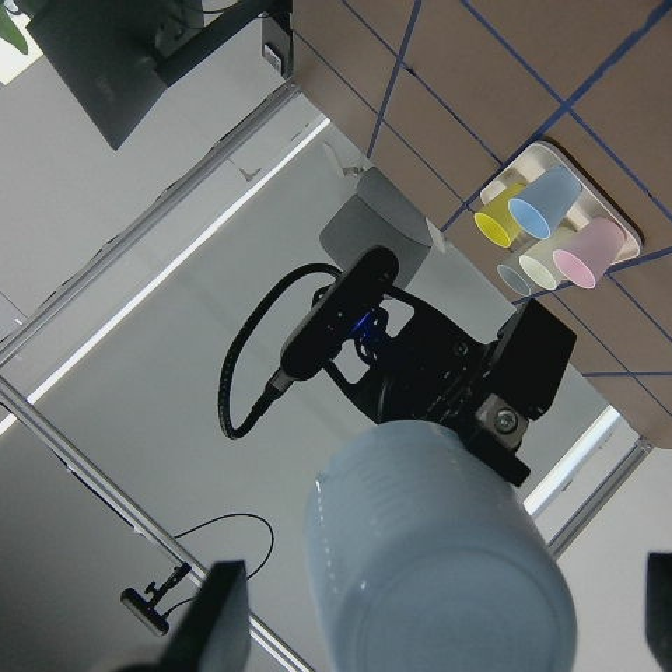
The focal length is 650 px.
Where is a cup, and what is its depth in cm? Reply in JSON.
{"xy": [539, 209], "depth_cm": 89.0}
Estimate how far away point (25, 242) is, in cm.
249.4
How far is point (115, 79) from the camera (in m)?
1.171
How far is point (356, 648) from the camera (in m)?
0.153
